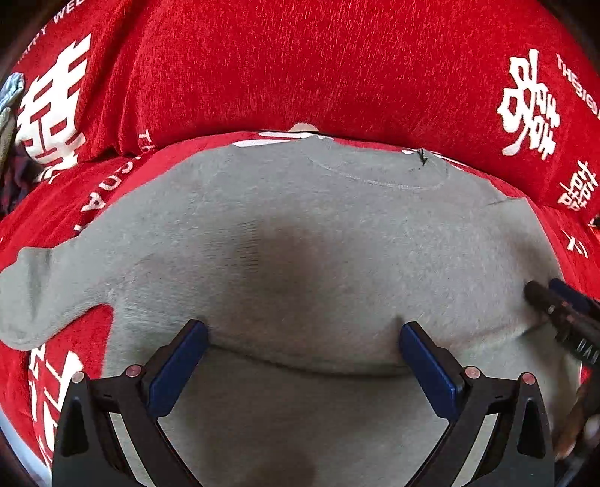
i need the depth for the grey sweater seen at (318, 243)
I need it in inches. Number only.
5.9

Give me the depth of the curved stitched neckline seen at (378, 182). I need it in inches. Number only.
7.8

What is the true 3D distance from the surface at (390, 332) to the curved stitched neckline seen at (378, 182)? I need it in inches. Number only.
5.5

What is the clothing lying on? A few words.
red fabric with white characters

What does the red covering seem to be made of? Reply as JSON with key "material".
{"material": "soft, fuzzy fabric"}

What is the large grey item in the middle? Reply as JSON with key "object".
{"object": "sweater"}

